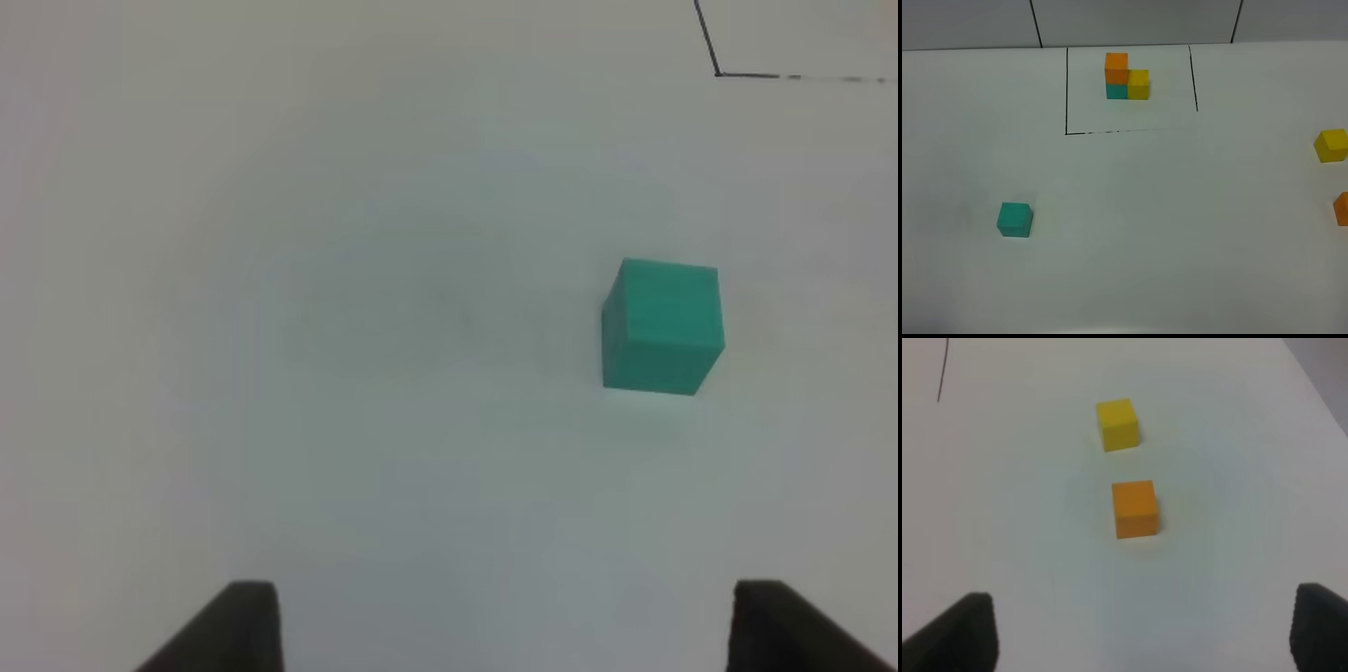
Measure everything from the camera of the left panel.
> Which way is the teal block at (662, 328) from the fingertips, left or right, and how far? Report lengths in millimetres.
right by 59
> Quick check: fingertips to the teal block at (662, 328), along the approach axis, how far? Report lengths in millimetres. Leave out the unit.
165
